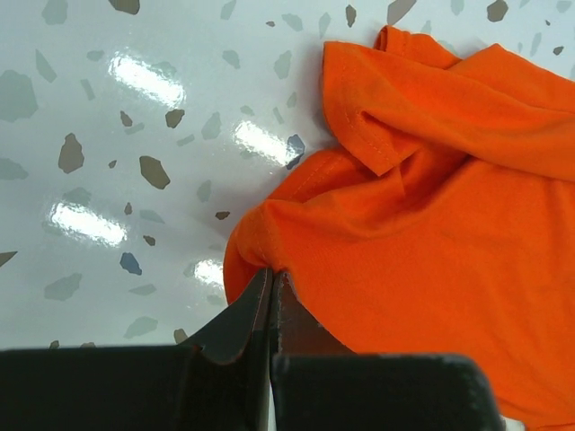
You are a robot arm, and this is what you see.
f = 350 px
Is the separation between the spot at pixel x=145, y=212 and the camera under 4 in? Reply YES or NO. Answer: NO.
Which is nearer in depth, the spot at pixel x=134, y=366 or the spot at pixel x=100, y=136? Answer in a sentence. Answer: The nearer one is the spot at pixel x=134, y=366.
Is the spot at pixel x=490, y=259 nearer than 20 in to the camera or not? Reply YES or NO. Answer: YES.
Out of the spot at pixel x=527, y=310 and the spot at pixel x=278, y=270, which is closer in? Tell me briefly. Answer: The spot at pixel x=278, y=270, by the look of it.
